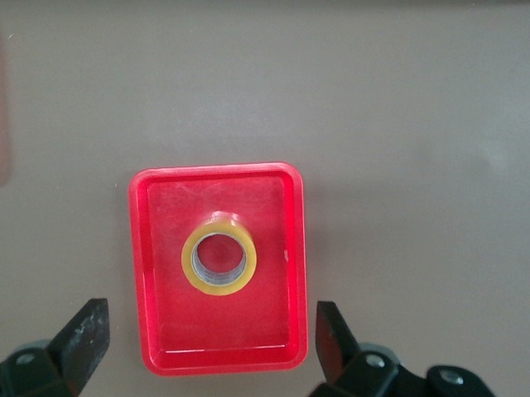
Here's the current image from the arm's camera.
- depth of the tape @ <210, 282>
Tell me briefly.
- I'd estimate 0.537m.
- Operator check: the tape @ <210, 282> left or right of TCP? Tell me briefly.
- Confirmed: left.
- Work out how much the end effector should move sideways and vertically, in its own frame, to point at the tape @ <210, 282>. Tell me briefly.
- It's 0.030m left and 0.137m down.
